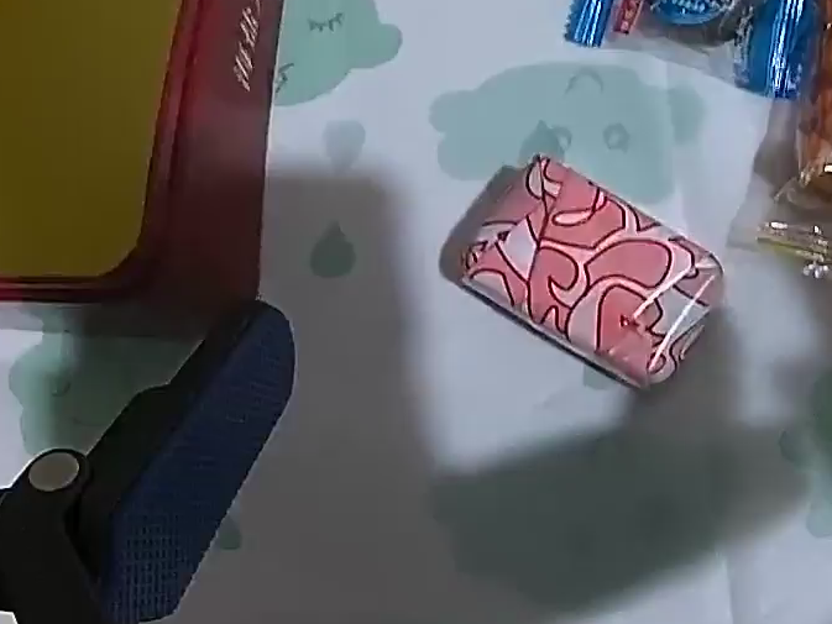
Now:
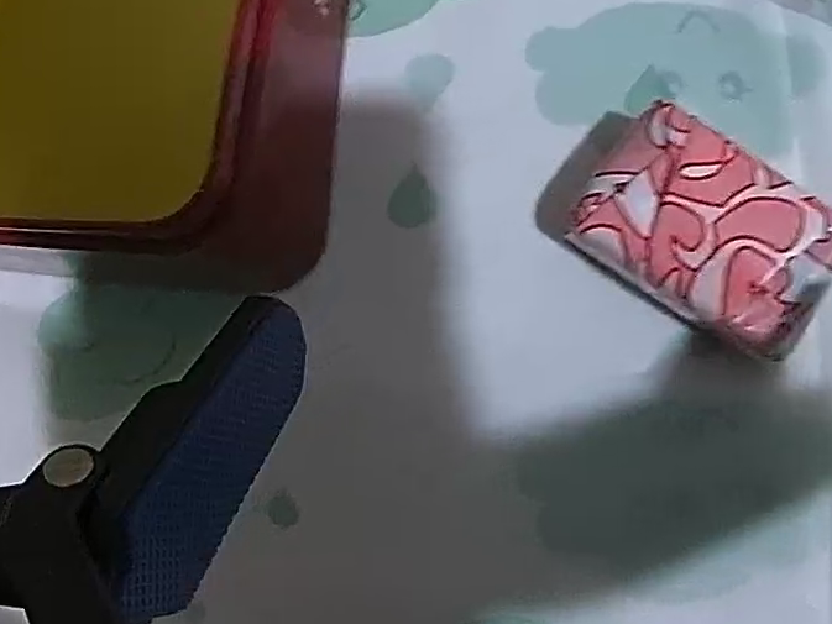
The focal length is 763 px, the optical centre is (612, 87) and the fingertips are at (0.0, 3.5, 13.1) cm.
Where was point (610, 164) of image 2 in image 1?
[494, 215]
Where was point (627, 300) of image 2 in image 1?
[523, 337]
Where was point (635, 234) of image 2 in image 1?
[516, 277]
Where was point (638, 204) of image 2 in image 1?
[518, 250]
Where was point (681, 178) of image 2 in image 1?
[555, 225]
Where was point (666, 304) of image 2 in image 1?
[555, 339]
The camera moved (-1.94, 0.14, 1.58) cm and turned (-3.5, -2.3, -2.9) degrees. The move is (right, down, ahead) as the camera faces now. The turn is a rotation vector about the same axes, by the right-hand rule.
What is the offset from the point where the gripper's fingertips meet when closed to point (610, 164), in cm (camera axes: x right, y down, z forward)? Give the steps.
In image 1: (494, 215)
Lens distortion: small
Corrected for the turn = (494, 215) rotated by (3.5, 2.3, 2.9) degrees = (521, 162)
Shift in x = 521 - 610 = -89 px
Pixels from centre = 521 - 612 = -91 px
Depth = (focal length * move right - pixels from centre * move ahead) / shift = (763 * (-1.94) - (-91) * 1.58) / (-89) = (-1480.22 - (-143.78)) / (-89) = -1336.44 / (-89) = 15.0 cm
Right of the camera = (x - centre x) * depth / focal length = (610 - 612) * 15.0 / 763 = 0.0 cm
Down from the camera = (y - centre y) * depth / focal length = (164 - 87) * 15.0 / 763 = 1.5 cm
Offset = (right, down, depth) - fingertips = (0.0, 1.5, 15.0) - (0.0, 3.5, 13.1) = (0.0, -2.0, 1.9) cm
Is that point where the fingertips would close? no
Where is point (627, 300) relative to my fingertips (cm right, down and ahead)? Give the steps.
In image 1: (523, 337)
Lens distortion: small
Corrected for the turn = (523, 337) rotated by (3.5, 2.3, 2.9) degrees = (544, 282)
Shift in x = 544 - 627 = -83 px
Pixels from centre = 544 - 612 = -68 px
Depth = (focal length * move right - pixels from centre * move ahead) / shift = (763 * (-1.94) - (-68) * 1.58) / (-83) = (-1480.22 - (-107.44)) / (-83) = -1372.78 / (-83) = 16.5 cm
Right of the camera = (x - centre x) * depth / focal length = (627 - 612) * 16.5 / 763 = 0.3 cm
Down from the camera = (y - centre y) * depth / focal length = (300 - 87) * 16.5 / 763 = 4.6 cm
Offset = (right, down, depth) - fingertips = (0.3, 4.6, 16.5) - (0.0, 3.5, 13.1) = (0.3, 1.1, 3.4) cm
Is that point where the fingertips would close? no
